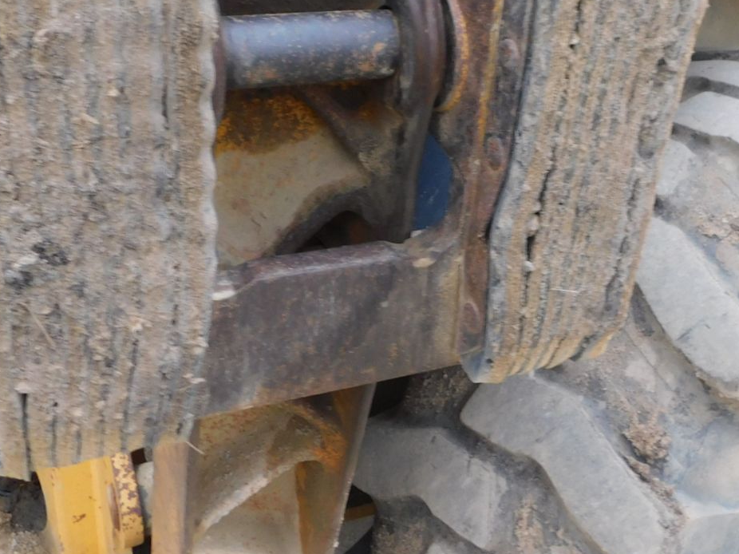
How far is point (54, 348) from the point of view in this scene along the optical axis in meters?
0.82

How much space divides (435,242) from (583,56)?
0.21 metres

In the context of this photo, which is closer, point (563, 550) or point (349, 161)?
point (349, 161)

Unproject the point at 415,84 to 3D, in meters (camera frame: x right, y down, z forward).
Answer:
(0.04, -0.15, 0.89)

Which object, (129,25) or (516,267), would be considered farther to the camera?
(516,267)

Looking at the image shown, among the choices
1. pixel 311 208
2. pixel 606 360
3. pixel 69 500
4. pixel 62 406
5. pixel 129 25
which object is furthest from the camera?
pixel 69 500

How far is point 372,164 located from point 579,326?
24 cm

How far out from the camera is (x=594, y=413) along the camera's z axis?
4.26 ft

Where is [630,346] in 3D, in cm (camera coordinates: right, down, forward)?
(30, 8, 131)

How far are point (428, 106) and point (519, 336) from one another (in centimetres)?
22

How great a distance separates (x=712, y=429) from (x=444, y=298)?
47 centimetres

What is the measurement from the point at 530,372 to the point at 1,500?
1040mm

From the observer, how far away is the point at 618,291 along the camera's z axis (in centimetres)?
102

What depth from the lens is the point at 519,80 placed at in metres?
0.86

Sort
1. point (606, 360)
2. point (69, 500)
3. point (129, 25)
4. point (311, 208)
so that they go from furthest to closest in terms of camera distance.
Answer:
point (69, 500)
point (606, 360)
point (311, 208)
point (129, 25)

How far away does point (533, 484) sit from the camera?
53.1 inches

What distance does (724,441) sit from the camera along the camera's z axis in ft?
4.24

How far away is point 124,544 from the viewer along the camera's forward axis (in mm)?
1536

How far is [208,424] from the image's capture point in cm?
127

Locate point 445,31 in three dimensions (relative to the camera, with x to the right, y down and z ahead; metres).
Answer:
(0.06, -0.20, 0.89)

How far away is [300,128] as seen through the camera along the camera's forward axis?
0.99 meters

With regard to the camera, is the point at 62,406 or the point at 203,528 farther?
the point at 203,528

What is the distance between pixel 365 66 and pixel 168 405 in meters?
0.30
